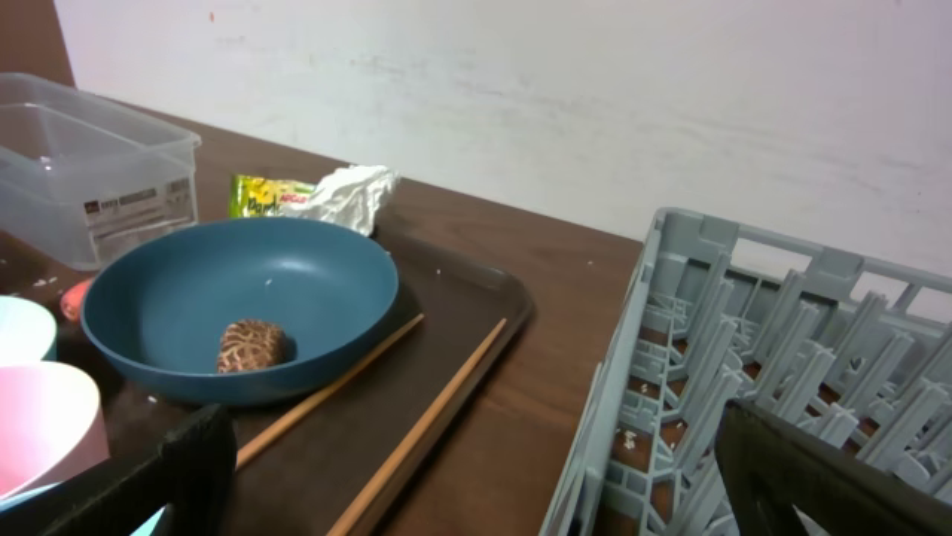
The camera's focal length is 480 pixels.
Operator: If the gripper must move toward the pink cup, should it shift left or right in the camera image?
Robot: left
Operator: Is the white bowl at [27, 322] closer to the image's right edge than to its left edge?
Robot: no
Operator: Moving sideways, through which edge could the dark brown serving tray at [299, 484] leave the frame only after the longer trip: left or right?
Robot: right
Operator: Which vertical edge of the frame is the closest one to the white bowl at [27, 322], left or right?
Robot: left
